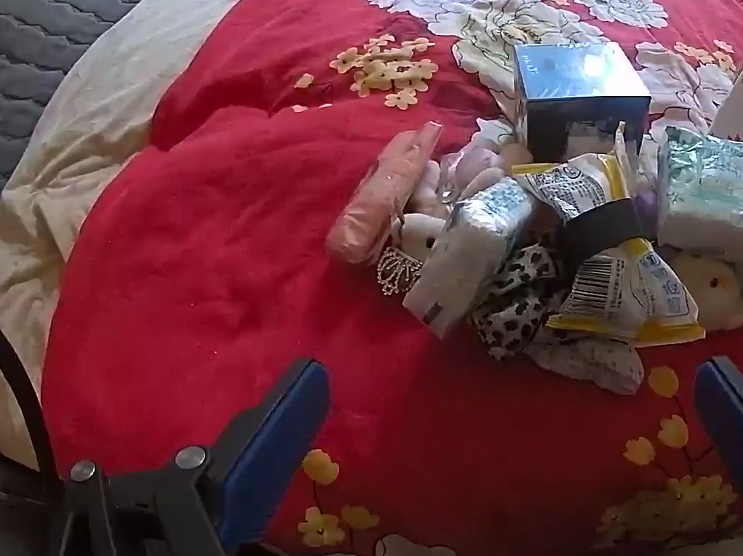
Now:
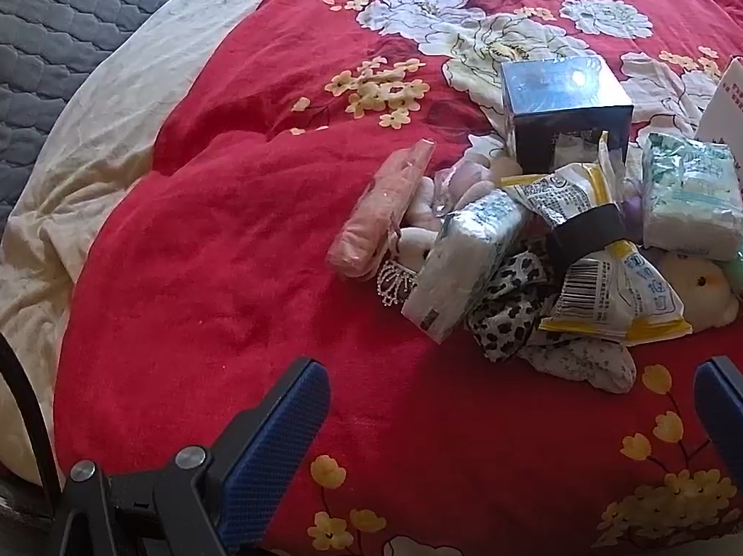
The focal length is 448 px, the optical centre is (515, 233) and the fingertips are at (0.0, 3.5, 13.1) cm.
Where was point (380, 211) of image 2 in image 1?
[383, 196]
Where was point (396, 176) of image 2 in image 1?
[401, 159]
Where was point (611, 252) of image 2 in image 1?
[626, 250]
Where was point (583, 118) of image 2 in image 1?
[598, 106]
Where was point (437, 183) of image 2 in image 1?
[444, 168]
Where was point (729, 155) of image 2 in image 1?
out of view
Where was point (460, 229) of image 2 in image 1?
[469, 220]
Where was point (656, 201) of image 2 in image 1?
[673, 198]
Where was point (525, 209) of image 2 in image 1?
[536, 200]
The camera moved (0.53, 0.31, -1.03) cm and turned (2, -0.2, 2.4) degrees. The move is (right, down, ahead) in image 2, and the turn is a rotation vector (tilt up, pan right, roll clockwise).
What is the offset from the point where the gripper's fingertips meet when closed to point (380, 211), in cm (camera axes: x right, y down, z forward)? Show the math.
Match in image 1: (383, 196)
Lens distortion: small
Without the rotation = (383, 196) rotated by (-2, 0.2, -2.4) degrees = (384, 217)
Disparity in y = 217 - 211 = 6 px, too small to triangulate
Estimated depth ≈ 24.4 cm
Right of the camera ≈ -7.6 cm
Down from the camera ≈ -1.2 cm
From the fingertips = (right, down, depth) - fingertips = (-7.6, -1.2, 24.4) - (0.0, 3.5, 13.1) = (-7.6, -4.7, 11.3) cm
Between the fingers? no
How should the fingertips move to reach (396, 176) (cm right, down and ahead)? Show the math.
Match in image 1: (401, 159)
Lens distortion: small
Without the rotation = (401, 159) rotated by (-2, 0.2, -2.4) degrees = (401, 180)
Disparity in x = 401 - 396 = 5 px, too small to triangulate
Estimated depth ≈ 25.9 cm
Right of the camera ≈ -7.1 cm
Down from the camera ≈ -3.4 cm
From the fingertips = (right, down, depth) - fingertips = (-7.1, -3.4, 25.9) - (0.0, 3.5, 13.1) = (-7.1, -6.9, 12.8) cm
Between the fingers? no
